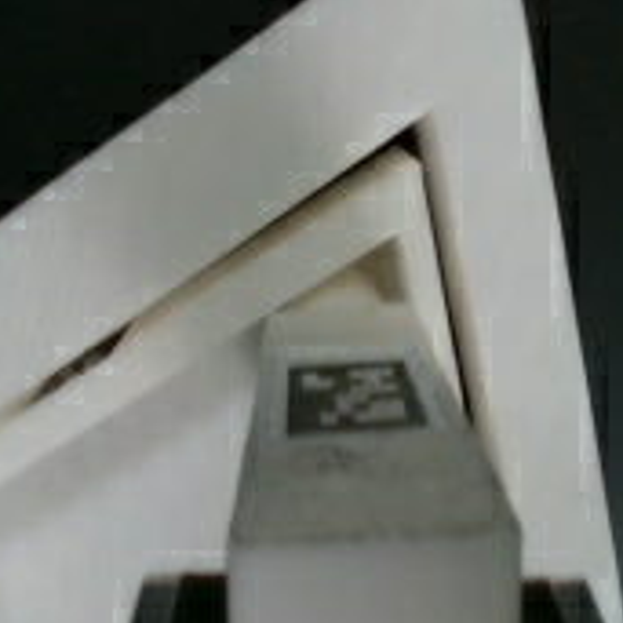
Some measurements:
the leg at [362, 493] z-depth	2.6 inches.
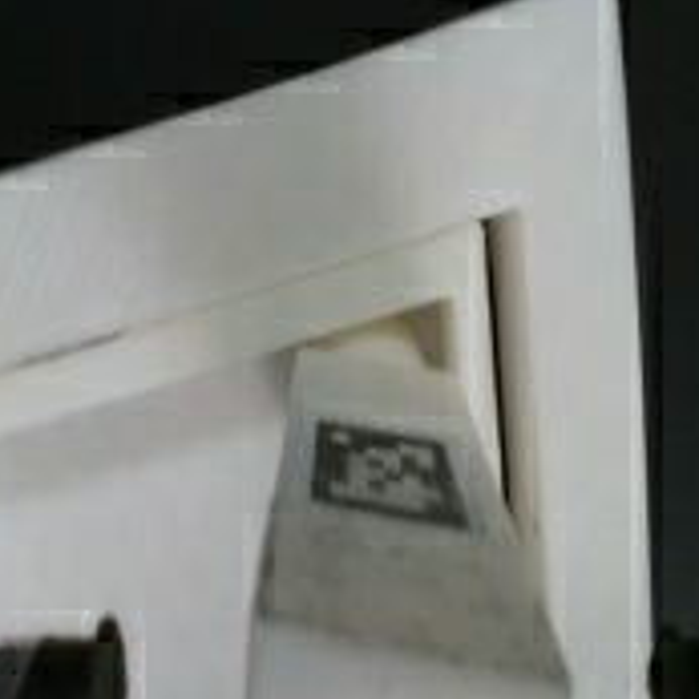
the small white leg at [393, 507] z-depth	3.3 inches.
